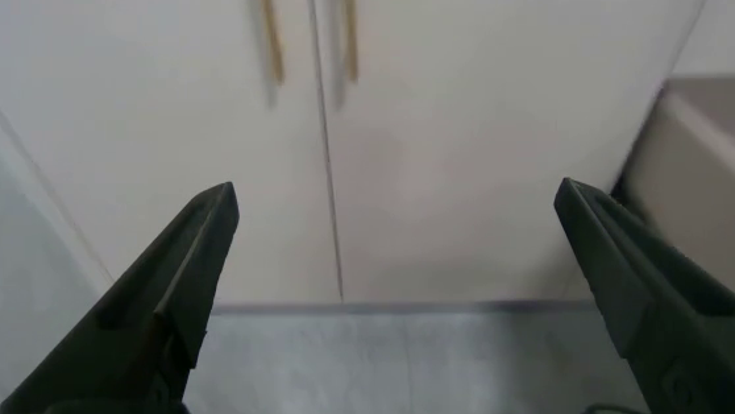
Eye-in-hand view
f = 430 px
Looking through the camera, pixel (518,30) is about 38.9 centimeters away.
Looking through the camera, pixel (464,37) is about 39.2 centimeters away.
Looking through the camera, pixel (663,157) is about 49.5 centimeters away.
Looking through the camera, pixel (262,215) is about 54.8 centimeters away.
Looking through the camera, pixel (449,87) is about 42.4 centimeters away.
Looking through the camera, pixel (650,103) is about 43.8 centimeters away.
